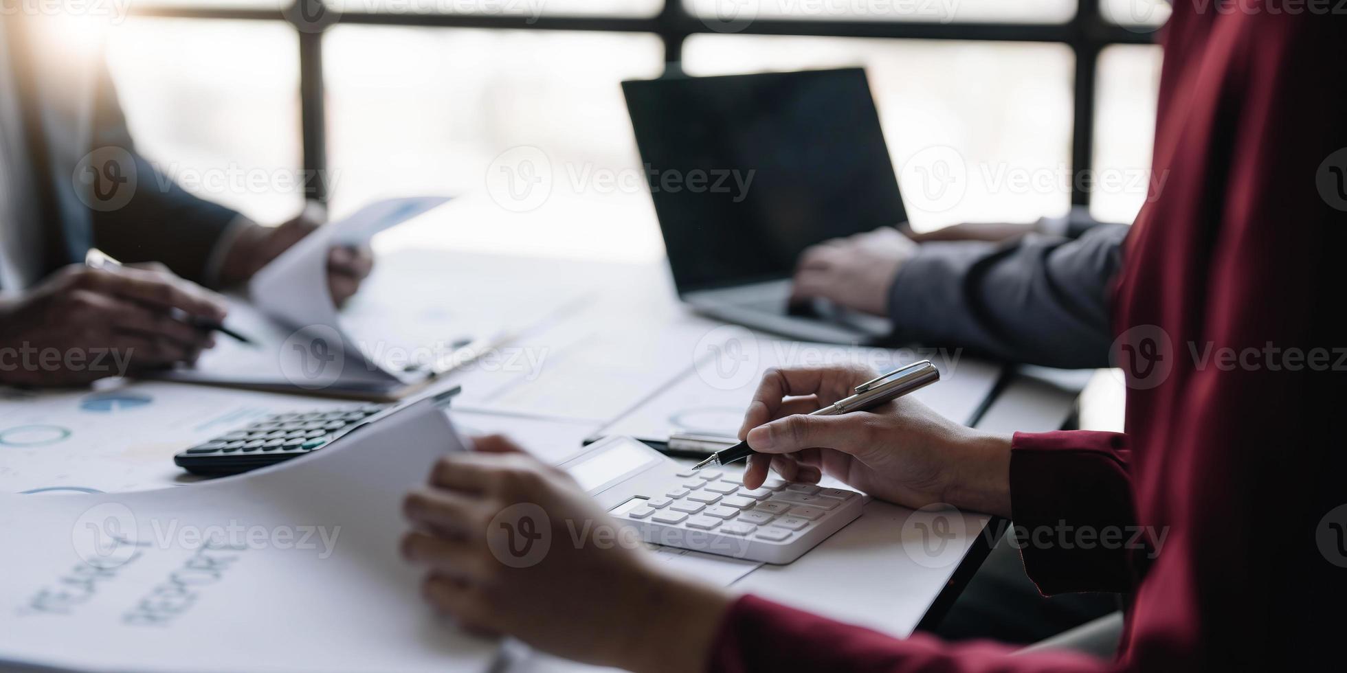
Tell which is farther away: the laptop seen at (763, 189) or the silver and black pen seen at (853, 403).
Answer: laptop
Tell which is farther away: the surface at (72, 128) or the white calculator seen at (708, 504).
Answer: surface at (72, 128)
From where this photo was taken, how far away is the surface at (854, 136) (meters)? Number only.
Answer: 1.327
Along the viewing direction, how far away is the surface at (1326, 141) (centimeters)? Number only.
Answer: 64.7
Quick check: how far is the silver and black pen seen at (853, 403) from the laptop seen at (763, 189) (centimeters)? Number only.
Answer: 47.2
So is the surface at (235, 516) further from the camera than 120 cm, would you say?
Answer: Nope.
